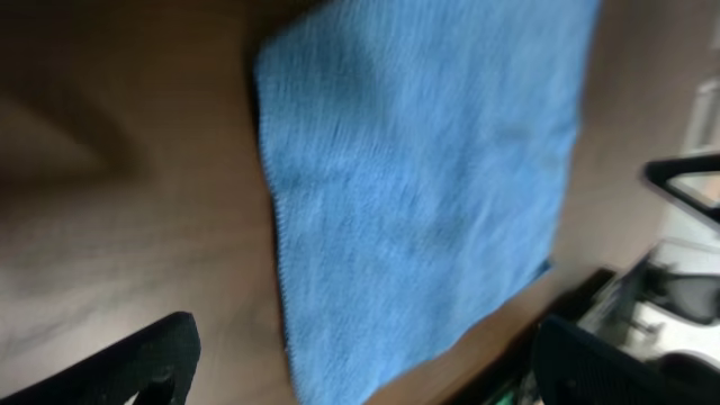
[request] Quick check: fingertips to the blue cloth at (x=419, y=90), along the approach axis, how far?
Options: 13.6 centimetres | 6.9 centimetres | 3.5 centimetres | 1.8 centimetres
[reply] 13.6 centimetres
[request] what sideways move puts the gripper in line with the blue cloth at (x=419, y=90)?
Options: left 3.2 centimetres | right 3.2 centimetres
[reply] right 3.2 centimetres
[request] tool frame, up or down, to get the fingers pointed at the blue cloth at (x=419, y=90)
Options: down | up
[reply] up
